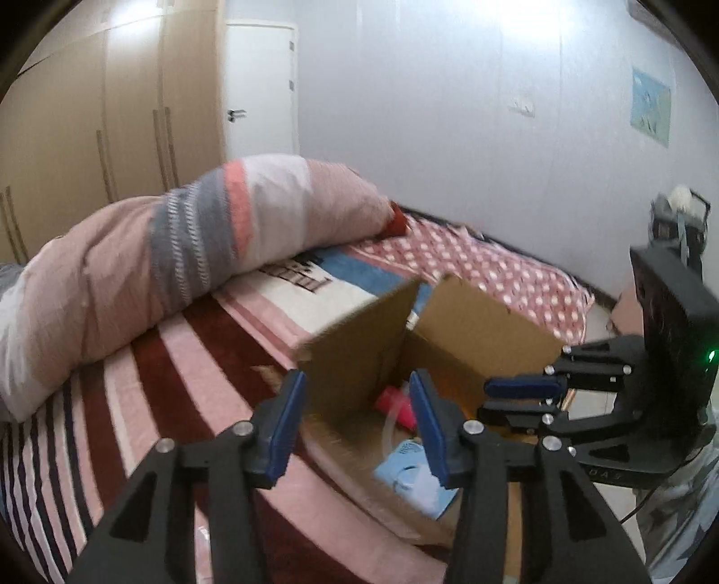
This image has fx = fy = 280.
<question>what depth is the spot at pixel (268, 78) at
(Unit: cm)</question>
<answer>The camera is 191.3 centimetres from the spot at pixel (268, 78).</answer>
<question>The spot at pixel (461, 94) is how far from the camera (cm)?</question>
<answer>132.9 centimetres, roughly.</answer>
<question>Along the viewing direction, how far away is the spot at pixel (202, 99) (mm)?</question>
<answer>Estimated at 1265 millimetres.</answer>
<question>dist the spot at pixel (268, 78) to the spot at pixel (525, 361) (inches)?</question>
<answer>Straight line: 118.0 inches.</answer>
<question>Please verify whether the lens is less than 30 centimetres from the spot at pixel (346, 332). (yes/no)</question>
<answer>yes</answer>
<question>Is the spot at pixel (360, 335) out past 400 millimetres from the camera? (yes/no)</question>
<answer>no</answer>
